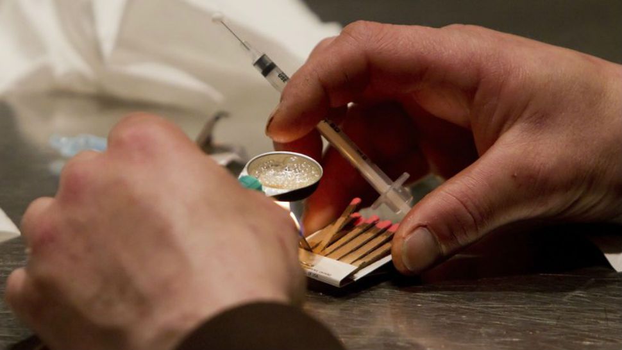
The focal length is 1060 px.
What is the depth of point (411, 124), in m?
0.30
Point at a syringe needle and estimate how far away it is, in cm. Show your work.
Pixel: (222, 22)
Edges: (213, 14), (250, 50)
Span in pixels = √((250 - 213)² + (50 - 14)²) = 52 px
Actual span ≈ 1.3 cm
Distance = focal length · actual span / span in pixels = 1060 · 1.3 / 52 = 26.5 cm
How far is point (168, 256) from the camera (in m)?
0.19
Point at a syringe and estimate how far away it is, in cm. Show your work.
Pixel: (337, 136)
Edges: (214, 15), (408, 209)
Span in pixels = √((408 - 214)² + (209 - 15)²) = 274 px
Actual span ≈ 7.1 cm
Distance = focal length · actual span / span in pixels = 1060 · 7.1 / 274 = 27.5 cm
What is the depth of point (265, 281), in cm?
18.5
